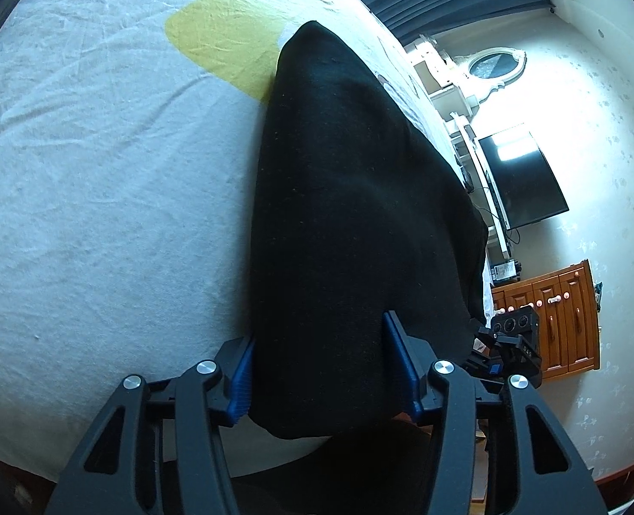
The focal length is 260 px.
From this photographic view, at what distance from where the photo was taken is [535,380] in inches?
8.82

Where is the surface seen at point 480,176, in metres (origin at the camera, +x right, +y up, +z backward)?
(1.169, 0.579, -1.556)

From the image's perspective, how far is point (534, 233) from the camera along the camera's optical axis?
143.4cm

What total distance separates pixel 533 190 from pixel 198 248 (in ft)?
6.554

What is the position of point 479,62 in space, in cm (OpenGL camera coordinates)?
(175.2, 211.4, -183.7)

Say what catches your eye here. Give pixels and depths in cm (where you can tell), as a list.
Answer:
- wooden cabinet [554,317]
- black pants [352,214]: 11.1 cm
- television [524,175]: 137.3 cm

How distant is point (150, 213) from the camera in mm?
82

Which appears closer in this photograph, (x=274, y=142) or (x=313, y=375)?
(x=313, y=375)

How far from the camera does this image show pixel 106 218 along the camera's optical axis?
0.069 m

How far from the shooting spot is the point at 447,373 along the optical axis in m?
0.068

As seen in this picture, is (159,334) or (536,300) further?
(536,300)

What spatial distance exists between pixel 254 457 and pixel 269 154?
14.5cm

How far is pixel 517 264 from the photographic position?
1376 millimetres

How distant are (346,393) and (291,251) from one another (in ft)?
0.191

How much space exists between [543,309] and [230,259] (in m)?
1.590

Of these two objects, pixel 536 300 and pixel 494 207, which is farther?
pixel 494 207

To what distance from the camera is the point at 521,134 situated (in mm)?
1427

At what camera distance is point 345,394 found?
89mm
